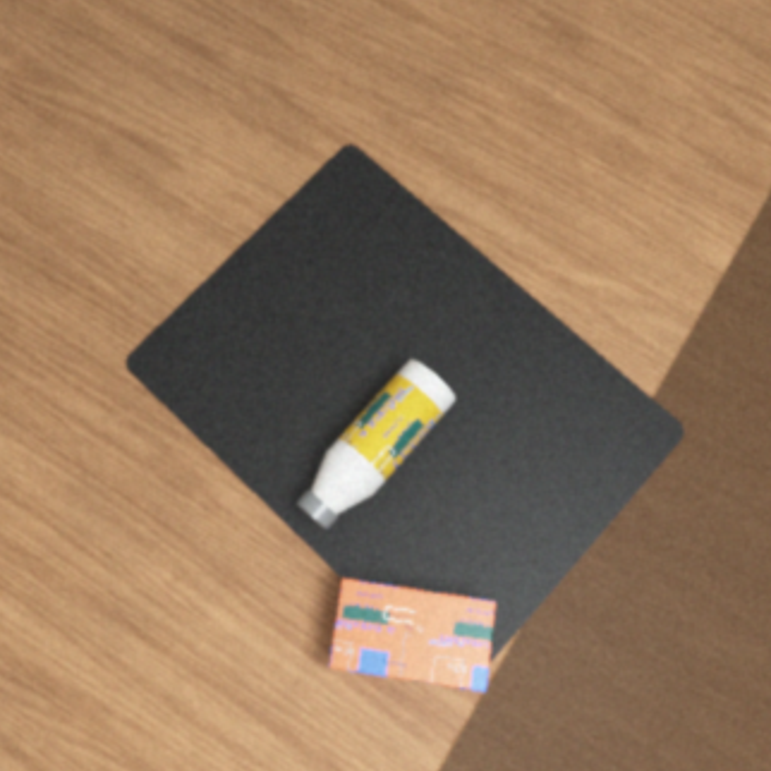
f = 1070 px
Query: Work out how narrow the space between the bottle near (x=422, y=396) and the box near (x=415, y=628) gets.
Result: About 4 centimetres
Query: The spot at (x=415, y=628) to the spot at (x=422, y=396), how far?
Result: About 16 centimetres
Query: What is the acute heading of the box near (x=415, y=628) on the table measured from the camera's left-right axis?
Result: About 8°
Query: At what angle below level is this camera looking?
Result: About 78°
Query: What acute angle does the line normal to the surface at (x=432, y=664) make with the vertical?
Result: About 0°
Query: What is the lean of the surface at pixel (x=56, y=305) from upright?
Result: About 90°
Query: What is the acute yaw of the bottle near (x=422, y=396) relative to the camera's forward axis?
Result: About 39°
